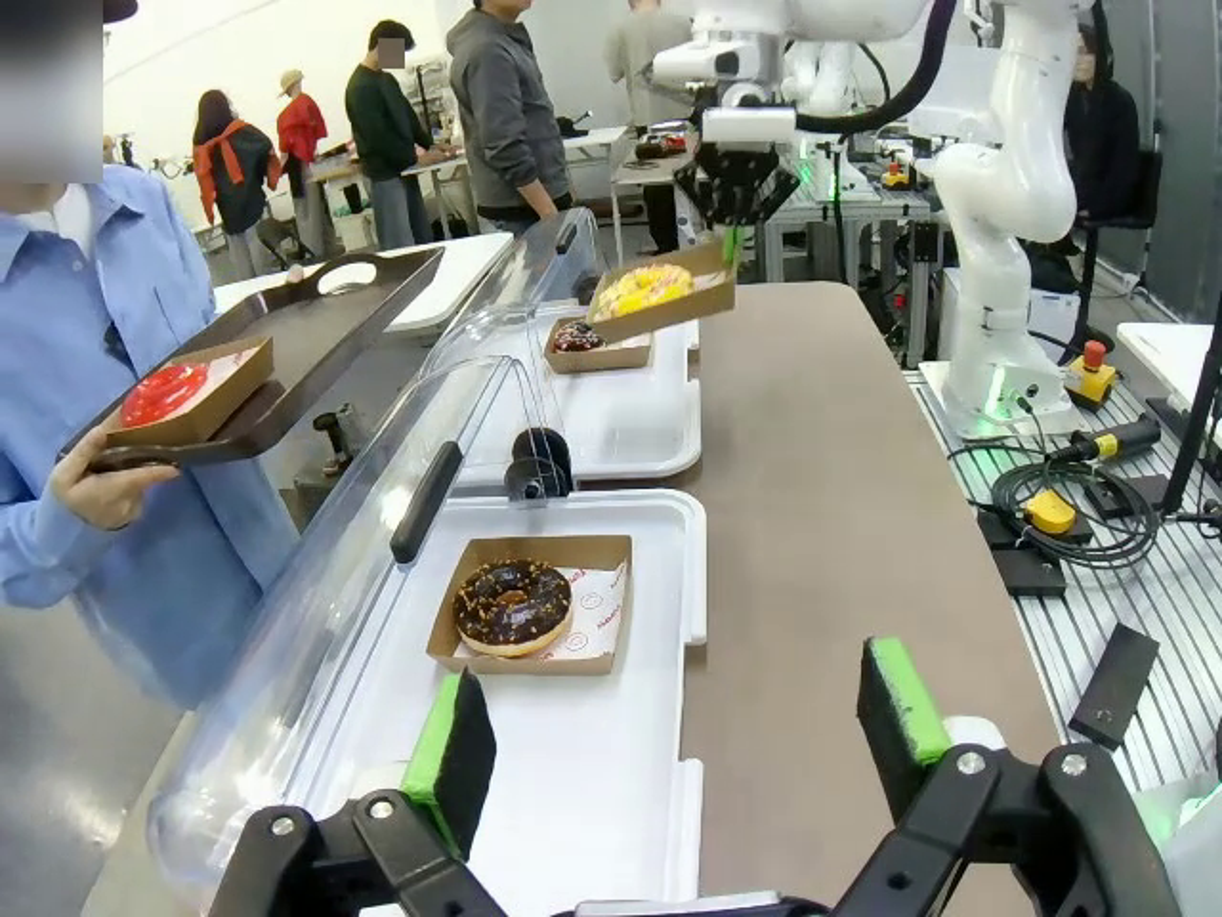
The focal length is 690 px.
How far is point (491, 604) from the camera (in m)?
0.520
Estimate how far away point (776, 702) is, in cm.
45.2
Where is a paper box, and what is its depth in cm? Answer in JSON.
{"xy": [707, 258], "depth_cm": 64.8}
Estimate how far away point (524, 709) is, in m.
0.466
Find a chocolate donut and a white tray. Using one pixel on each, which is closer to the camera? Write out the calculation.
Chocolate donut: at (510, 606), depth ~ 51.9 cm
White tray: at (592, 812), depth ~ 39.1 cm
Compare the depths: 39.1 < 51.9
Closer to the camera: white tray
